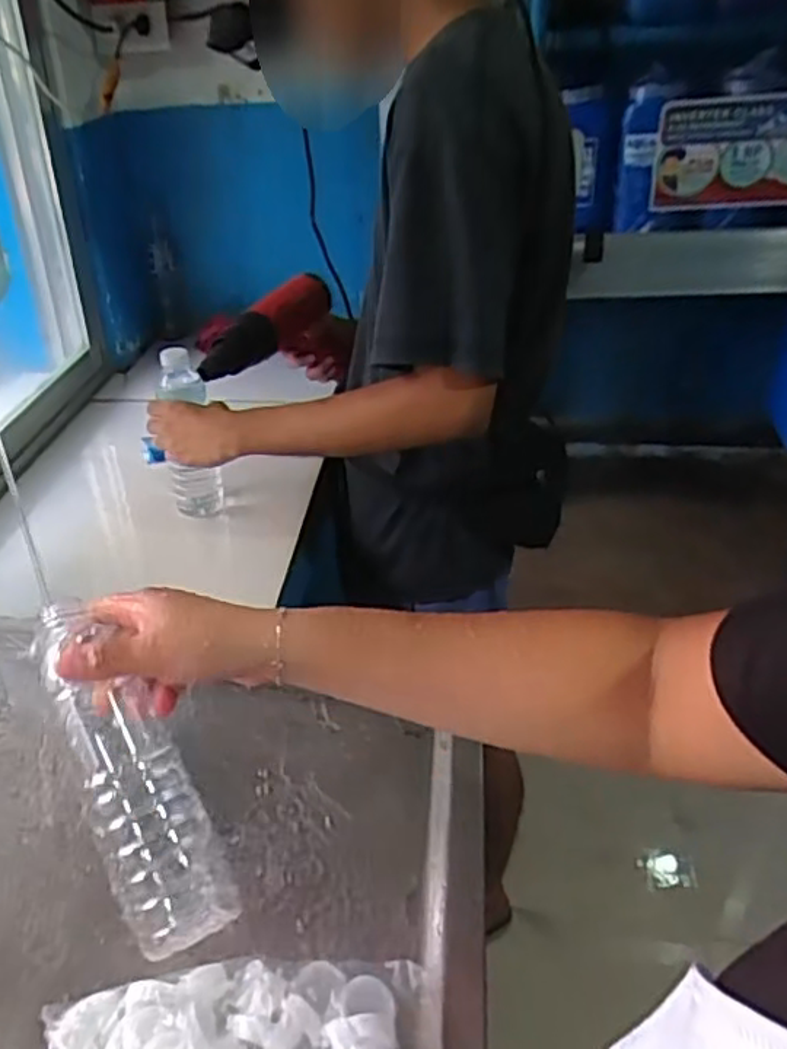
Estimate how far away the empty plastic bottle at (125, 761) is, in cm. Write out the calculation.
Edge pixels: (48, 607), (197, 944)
Real size ≈ 21.7 cm
Size in pixels = √((197 − 48)² + (944 − 607)²) = 368 px
Focal length ≈ 830 px
Distance = focal length × real size ÷ size in pixels = 830 × 21.7 ÷ 368 = 48.9 cm
